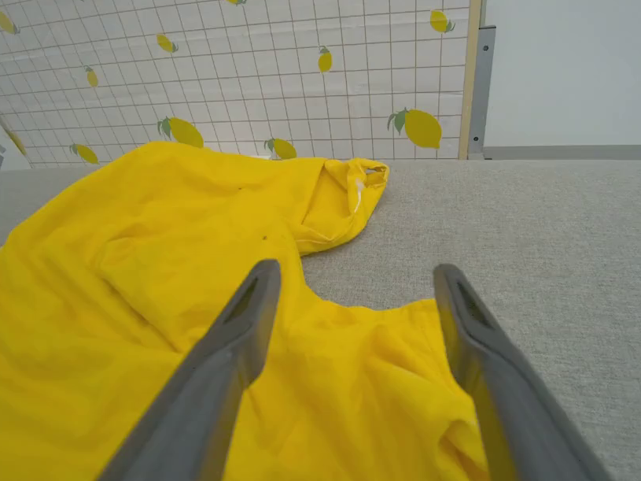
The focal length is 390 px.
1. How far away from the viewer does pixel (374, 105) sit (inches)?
32.6 in
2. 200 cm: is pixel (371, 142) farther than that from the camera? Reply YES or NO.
NO
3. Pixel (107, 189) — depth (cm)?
32.2 cm
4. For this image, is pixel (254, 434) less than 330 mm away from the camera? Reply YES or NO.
YES
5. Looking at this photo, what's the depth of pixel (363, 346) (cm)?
17.4 cm
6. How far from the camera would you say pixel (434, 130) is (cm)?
82.8 cm
